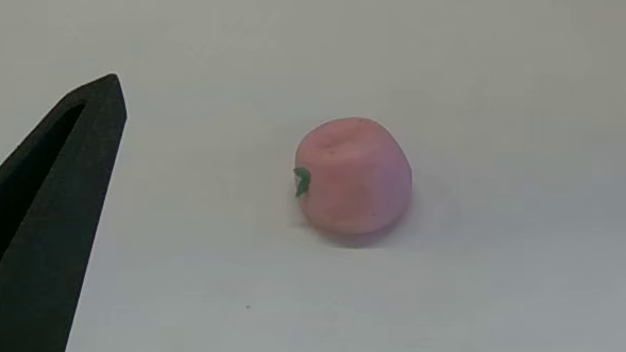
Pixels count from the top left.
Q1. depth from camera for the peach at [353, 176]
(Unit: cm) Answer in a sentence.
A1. The camera is 32.7cm from the peach at [353, 176].

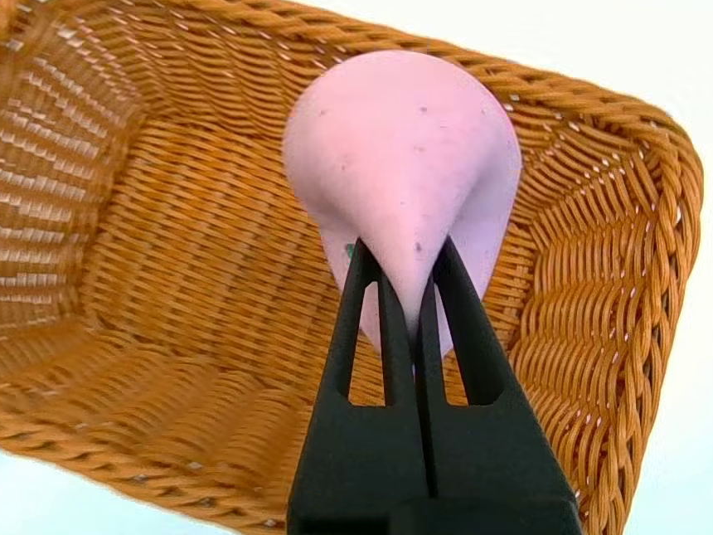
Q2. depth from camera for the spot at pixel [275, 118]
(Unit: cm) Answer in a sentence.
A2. The camera is 29.4cm from the spot at pixel [275, 118].

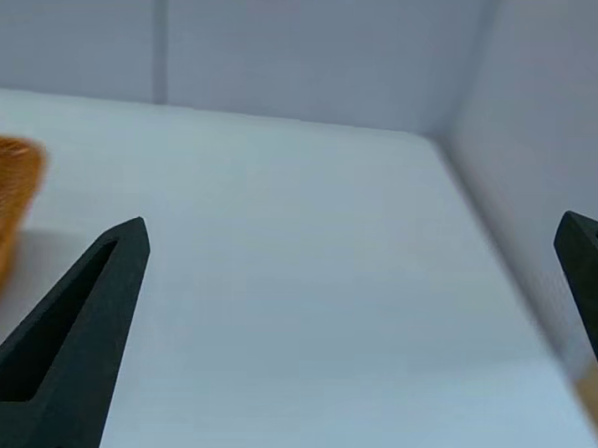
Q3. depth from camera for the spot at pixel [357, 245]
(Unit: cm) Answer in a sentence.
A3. The camera is 52.2cm from the spot at pixel [357, 245].

